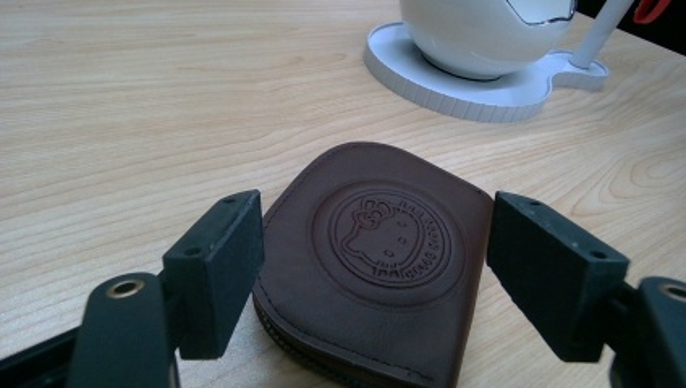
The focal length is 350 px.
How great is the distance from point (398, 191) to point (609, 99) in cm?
31.6

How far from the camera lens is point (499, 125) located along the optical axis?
0.892 feet

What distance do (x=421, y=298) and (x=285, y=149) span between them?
0.410 feet

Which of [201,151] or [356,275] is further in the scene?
[201,151]

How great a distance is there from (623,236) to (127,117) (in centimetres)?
30.2

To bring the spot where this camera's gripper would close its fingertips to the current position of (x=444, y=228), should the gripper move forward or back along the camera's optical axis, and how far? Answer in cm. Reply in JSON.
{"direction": "forward", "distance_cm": 3.0}

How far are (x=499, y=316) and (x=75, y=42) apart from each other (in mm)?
334

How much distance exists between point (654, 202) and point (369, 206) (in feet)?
0.70

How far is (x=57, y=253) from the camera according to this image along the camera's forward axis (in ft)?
0.47

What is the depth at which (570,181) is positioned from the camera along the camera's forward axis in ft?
0.77

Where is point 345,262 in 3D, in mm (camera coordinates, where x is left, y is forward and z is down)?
(-1, 128, 25)

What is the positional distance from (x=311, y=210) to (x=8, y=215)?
0.13m

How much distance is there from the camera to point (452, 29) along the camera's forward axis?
0.828ft

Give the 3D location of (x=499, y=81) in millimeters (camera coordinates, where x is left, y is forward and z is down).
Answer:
(-133, 298, -96)

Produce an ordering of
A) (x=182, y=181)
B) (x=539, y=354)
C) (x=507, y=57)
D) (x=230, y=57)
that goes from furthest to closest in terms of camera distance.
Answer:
(x=230, y=57)
(x=507, y=57)
(x=182, y=181)
(x=539, y=354)

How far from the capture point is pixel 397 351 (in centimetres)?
11.0

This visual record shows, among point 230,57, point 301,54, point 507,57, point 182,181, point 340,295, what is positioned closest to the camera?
point 340,295

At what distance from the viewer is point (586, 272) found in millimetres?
66

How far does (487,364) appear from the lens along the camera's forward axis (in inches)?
5.39

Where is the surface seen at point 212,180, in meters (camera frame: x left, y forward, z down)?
(0.068, 0.184, -0.007)

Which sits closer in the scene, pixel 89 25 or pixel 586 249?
pixel 586 249

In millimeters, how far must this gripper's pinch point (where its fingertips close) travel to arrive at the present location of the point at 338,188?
41

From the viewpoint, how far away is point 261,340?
0.425ft

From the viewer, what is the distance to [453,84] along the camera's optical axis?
279 millimetres

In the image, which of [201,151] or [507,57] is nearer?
[201,151]

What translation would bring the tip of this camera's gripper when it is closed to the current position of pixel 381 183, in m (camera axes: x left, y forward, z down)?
(-0.007, 0.043, -0.012)

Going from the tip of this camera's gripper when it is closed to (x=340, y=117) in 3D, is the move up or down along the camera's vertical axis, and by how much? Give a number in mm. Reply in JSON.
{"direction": "up", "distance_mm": 61}
